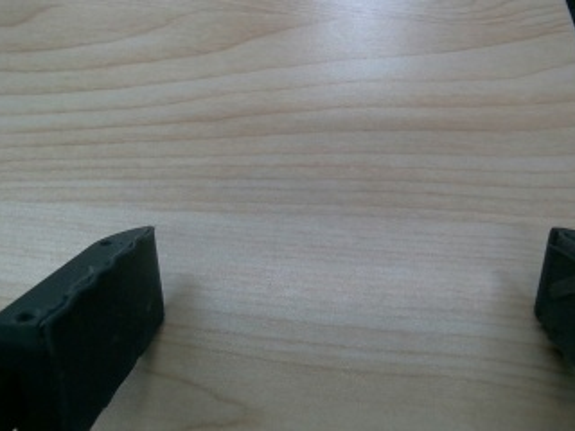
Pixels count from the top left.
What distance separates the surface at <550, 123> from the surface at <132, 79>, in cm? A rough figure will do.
That's roughly 14 centimetres.

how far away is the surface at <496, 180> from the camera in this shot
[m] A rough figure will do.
That's 0.11 metres.

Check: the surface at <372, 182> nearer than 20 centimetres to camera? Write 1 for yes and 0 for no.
1

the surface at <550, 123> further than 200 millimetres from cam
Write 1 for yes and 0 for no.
0

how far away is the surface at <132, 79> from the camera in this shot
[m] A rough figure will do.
It's roughly 0.14 metres from the lens.

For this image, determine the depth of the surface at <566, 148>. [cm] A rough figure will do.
11 centimetres from the camera.

